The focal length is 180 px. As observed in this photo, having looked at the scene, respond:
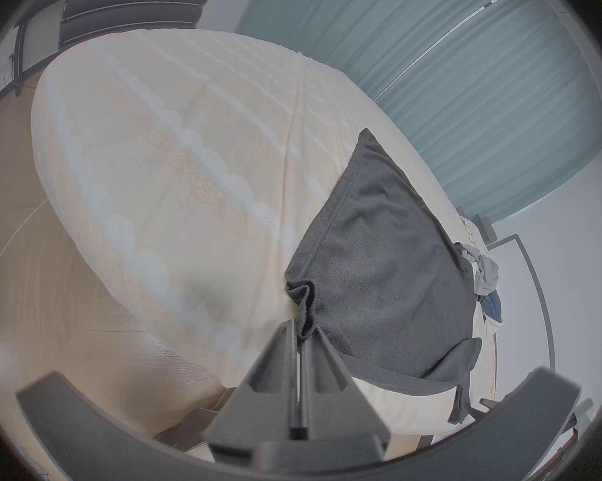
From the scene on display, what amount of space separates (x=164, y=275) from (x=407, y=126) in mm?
1744

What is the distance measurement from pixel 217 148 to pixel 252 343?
13.8 centimetres

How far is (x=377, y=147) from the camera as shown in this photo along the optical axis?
313 millimetres

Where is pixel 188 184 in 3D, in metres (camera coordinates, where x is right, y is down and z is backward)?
(-0.071, -0.035, -0.096)

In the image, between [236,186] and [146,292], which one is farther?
[236,186]

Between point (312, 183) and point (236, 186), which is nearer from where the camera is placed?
point (236, 186)

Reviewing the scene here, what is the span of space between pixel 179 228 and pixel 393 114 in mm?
1702

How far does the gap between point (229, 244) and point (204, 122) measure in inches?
4.38

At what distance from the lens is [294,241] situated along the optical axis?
0.126 m

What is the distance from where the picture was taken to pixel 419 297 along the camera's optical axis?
0.187m

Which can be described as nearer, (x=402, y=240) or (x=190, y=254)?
(x=190, y=254)

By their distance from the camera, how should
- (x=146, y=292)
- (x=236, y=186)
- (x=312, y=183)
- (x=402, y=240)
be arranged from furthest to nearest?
(x=402, y=240) → (x=312, y=183) → (x=236, y=186) → (x=146, y=292)

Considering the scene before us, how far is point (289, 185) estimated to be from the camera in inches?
5.61

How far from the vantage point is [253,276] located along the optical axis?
10.2cm

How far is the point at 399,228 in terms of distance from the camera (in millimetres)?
227

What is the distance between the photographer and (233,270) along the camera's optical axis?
0.318ft

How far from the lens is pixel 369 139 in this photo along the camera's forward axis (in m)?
0.315

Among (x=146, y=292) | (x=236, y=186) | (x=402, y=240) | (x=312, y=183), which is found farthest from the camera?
(x=402, y=240)

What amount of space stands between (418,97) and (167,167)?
1.726 metres

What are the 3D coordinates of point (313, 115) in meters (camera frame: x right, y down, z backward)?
(0.021, -0.196, -0.238)

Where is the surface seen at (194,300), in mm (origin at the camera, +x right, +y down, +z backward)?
(-57, 33, -82)

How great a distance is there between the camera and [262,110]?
0.553 ft

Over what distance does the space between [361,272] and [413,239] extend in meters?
0.150
